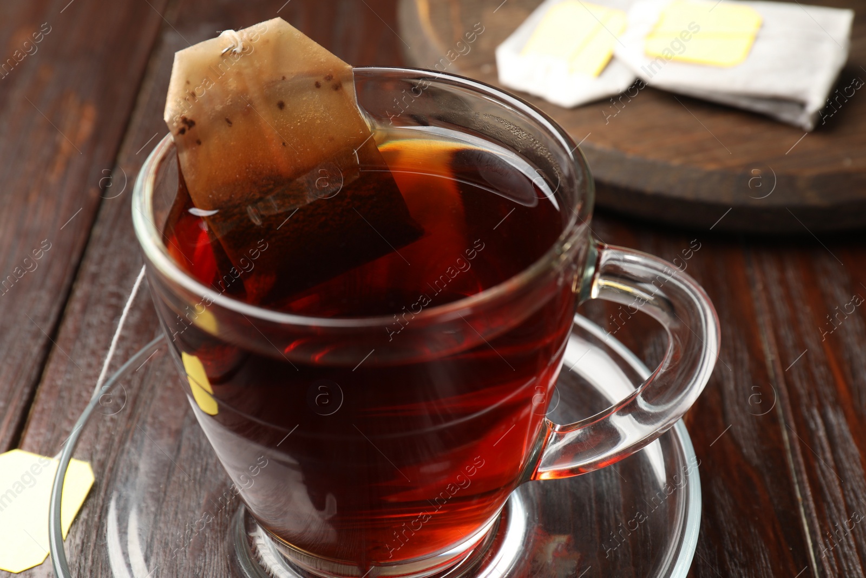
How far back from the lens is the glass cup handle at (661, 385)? Roughly 24.2 centimeters from the viewpoint.
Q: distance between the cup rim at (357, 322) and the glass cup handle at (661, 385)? The distance is about 7.4 centimeters.
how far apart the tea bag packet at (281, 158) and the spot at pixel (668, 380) ~8.4 centimeters
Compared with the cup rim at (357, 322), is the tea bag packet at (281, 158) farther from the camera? Yes.
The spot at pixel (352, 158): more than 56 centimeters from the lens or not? No.
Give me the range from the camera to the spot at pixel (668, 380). Looks like 24.2 centimeters.
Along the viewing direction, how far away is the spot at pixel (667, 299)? Maybe 23.9 centimeters.
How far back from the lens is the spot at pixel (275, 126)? Looks like 23.0 centimeters.
